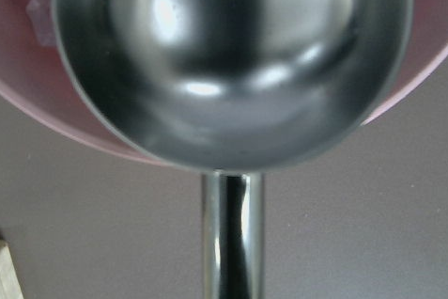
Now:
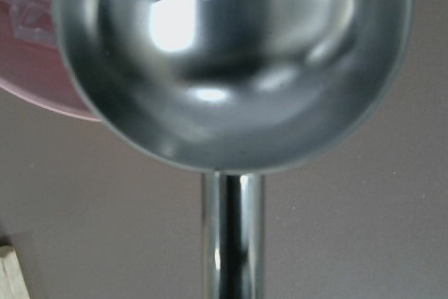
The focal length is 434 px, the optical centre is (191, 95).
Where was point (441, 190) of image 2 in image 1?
out of view
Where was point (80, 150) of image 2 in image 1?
[83, 144]
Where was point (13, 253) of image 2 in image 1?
[6, 248]
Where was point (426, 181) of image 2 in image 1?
[443, 196]
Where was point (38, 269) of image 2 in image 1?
[31, 264]
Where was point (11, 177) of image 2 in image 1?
[5, 168]
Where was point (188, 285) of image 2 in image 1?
[189, 286]
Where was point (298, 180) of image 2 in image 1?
[313, 187]
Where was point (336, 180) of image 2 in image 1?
[352, 190]
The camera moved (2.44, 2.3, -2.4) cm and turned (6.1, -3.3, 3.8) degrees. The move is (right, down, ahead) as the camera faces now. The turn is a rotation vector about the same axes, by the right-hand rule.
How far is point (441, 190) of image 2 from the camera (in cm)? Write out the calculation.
In image 1: out of view, so can't triangulate
Depth ≈ 26.4 cm
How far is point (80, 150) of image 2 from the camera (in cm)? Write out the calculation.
In image 1: (83, 144)
Lens distortion: small
With the camera's turn undone = (83, 144) rotated by (-6.1, 3.3, -3.8) degrees = (112, 197)
Shift in y = 197 - 150 = 47 px
Pixels from centre = 197 - 95 = 102 px
Depth = (focal length × move down - pixels from centre × move ahead) / shift = (434 × 2.3 - 102 × (-2.4)) / 47 = (998.2 - (-244.8)) / 47 = 1243 / 47 = 26.4 cm
